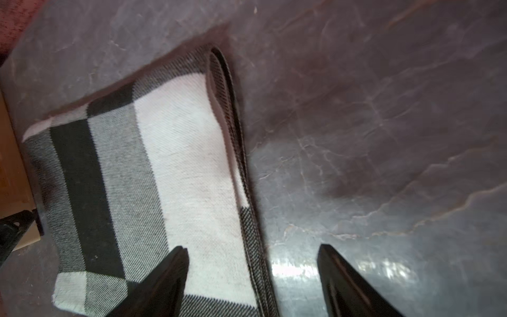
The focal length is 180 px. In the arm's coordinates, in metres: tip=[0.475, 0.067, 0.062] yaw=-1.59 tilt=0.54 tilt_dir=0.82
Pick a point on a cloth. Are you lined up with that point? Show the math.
Cloth: at (138, 160)
Where the gripper would land: (277, 218)
Error right in the image ≈ -0.130 m
Error up in the image ≈ 0.039 m
Image right, in the arm's axes = (cos(yaw), sin(yaw)) = (cos(-1.59), sin(-1.59)) = (-0.019, -1.000)
Image up, in the arm's axes = (-sin(yaw), cos(yaw)) = (1.000, -0.019)
Move = error right × image right + error up × image up = -0.130 × (-0.019, -1.000) + 0.039 × (1.000, -0.019) = (0.041, 0.129) m
New position = tip + move = (0.475, 0.067) + (0.041, 0.129) = (0.516, 0.196) m
Distance to move = √(0.041² + 0.129²) = 0.135 m
Lined up (within 0.02 m)? 0.135 ≥ 0.02, so no
